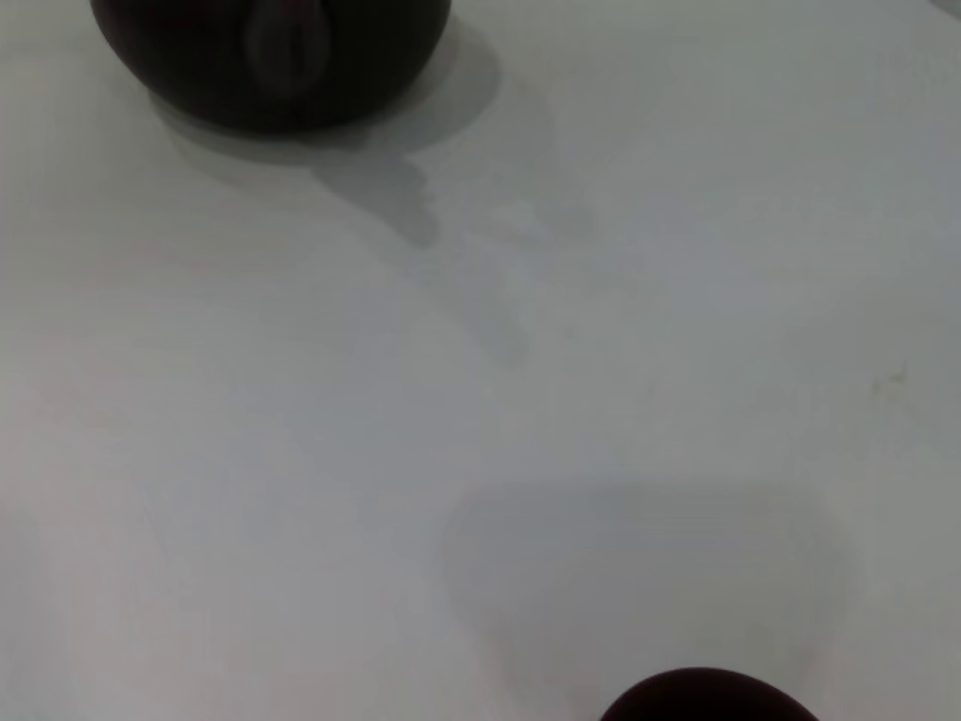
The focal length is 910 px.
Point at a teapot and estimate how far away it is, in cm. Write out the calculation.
Location: (256, 66)
Endpoints: (128, 66), (424, 66)
Size in pixels = 424 - 128 = 296 px
Physical size: about 10.4 cm
Depth = focal length * physical size / size in pixels = 910 * 10.4 / 296 = 32.0 cm
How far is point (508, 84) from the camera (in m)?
0.375
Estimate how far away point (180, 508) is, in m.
0.237
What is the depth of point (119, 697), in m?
0.204
